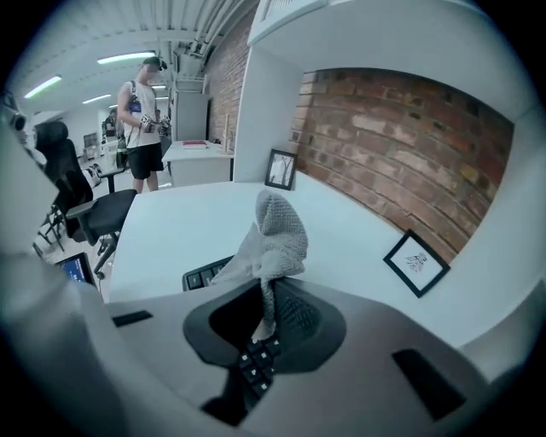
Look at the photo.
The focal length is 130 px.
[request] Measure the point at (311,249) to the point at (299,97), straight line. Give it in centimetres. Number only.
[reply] 67.7
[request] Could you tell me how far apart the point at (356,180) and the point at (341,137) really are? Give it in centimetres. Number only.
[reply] 17.0
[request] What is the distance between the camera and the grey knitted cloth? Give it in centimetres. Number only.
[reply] 11.5
